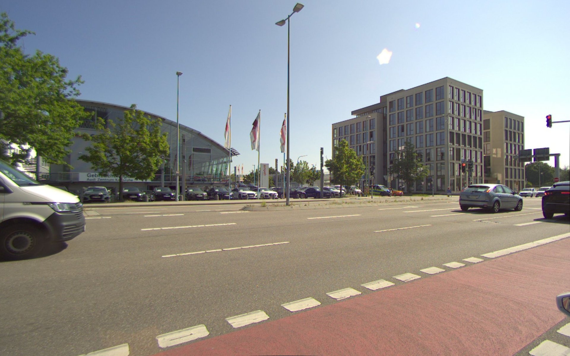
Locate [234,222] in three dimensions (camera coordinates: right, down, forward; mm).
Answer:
(-1823, 1403, 10167)

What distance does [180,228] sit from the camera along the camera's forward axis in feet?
29.1

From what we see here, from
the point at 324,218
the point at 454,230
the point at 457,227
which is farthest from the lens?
the point at 324,218

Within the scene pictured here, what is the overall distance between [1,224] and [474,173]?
88.5 meters

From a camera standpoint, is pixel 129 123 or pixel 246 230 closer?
pixel 246 230

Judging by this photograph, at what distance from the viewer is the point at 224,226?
9.10 m

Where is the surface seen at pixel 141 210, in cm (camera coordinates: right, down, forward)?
(-706, 140, 1414)

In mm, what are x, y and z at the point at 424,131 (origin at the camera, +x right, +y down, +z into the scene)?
(34150, -11646, 72900)

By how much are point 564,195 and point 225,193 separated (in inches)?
968

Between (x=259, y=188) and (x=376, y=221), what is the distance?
23522 millimetres

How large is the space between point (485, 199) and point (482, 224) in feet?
19.7

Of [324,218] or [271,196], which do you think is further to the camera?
[271,196]

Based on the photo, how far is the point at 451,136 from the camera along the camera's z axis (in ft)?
230

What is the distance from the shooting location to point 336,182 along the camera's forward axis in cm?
3451

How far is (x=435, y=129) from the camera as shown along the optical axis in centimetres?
7035

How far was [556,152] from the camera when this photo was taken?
132 feet

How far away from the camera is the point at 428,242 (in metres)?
7.22

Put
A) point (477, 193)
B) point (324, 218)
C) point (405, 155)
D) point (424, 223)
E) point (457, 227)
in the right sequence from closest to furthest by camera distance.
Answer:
1. point (457, 227)
2. point (424, 223)
3. point (324, 218)
4. point (477, 193)
5. point (405, 155)

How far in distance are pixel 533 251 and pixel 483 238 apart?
1.50 metres

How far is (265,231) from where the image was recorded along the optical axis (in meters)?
8.49

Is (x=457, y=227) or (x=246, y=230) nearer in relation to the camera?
(x=246, y=230)

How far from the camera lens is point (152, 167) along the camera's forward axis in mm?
23317

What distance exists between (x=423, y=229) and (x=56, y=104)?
28069 millimetres
